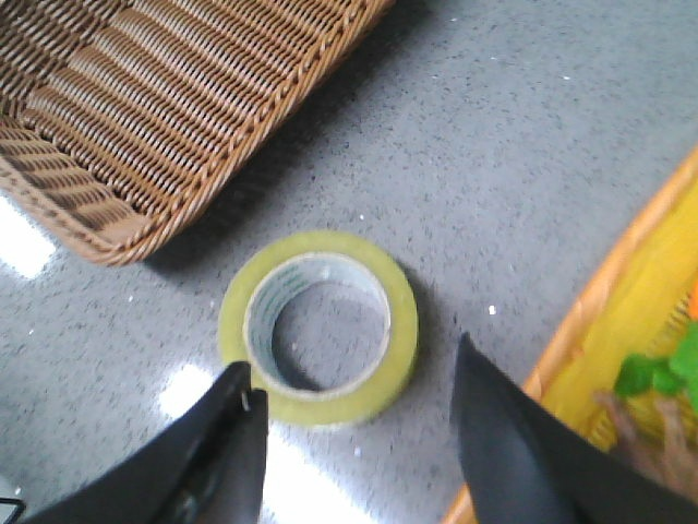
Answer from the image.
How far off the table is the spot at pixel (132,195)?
1.6 cm

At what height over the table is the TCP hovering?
21.0 cm

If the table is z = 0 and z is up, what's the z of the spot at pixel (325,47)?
6.6 cm

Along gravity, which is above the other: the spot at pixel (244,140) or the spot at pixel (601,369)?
the spot at pixel (244,140)

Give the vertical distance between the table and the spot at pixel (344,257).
4.7 cm

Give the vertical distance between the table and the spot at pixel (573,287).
0.0 cm

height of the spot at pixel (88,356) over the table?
0.0 cm

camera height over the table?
33.0 cm

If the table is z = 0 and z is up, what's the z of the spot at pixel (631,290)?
5.1 cm

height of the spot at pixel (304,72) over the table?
6.6 cm

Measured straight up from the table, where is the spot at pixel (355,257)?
4.7 cm

